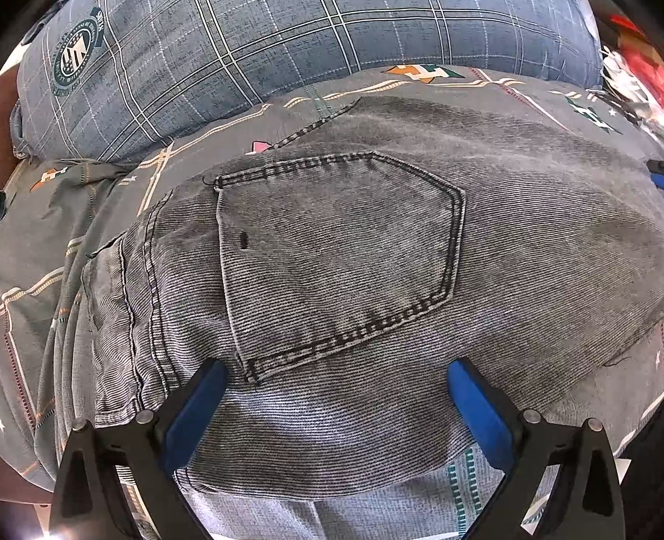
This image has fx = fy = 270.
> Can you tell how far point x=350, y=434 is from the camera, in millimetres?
Roughly 84 millimetres from the viewpoint.
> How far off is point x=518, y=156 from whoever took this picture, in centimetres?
It's 13.5 centimetres away.
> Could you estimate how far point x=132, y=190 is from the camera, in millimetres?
251 millimetres, roughly.
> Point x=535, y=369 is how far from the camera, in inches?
The depth is 3.2 inches.
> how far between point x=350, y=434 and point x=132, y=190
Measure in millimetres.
Close to 342 millimetres.
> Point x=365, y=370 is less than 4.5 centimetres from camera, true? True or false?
False
